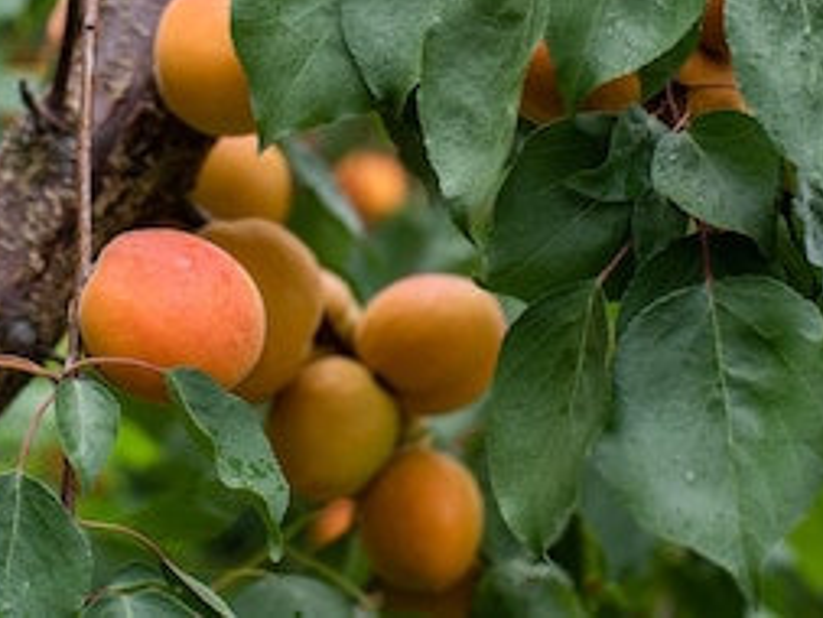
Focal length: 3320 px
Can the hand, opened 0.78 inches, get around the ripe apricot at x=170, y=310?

No.

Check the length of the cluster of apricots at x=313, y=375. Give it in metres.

Looks like 0.132 metres.

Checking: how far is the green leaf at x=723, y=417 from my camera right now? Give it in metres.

0.770 metres or so.

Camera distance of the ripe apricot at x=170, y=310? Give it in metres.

It's 0.832 metres away.

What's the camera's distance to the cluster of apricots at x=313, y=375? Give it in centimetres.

It's about 97.6 centimetres away.

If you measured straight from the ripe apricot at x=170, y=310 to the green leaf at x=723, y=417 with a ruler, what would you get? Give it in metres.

Close to 0.145 metres.

